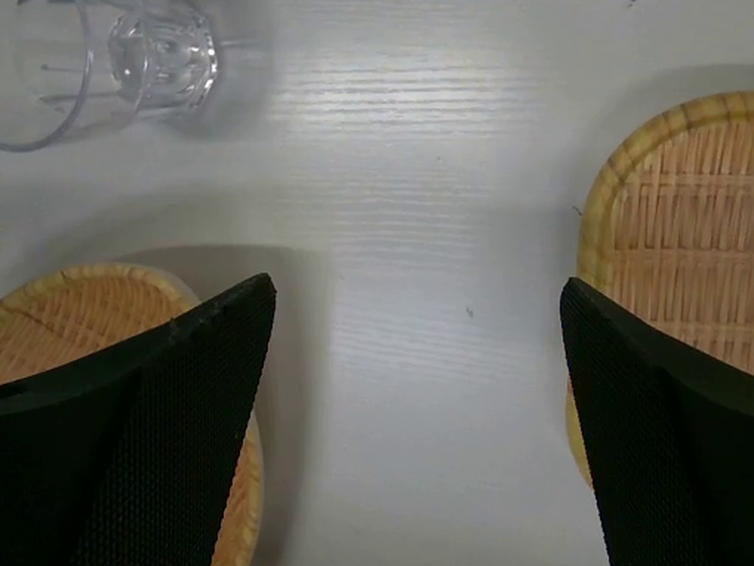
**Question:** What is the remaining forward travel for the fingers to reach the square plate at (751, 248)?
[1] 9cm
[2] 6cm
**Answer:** [2] 6cm

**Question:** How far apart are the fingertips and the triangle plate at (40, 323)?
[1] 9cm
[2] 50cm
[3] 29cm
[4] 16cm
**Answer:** [3] 29cm

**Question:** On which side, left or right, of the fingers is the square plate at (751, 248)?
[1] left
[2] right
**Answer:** [2] right

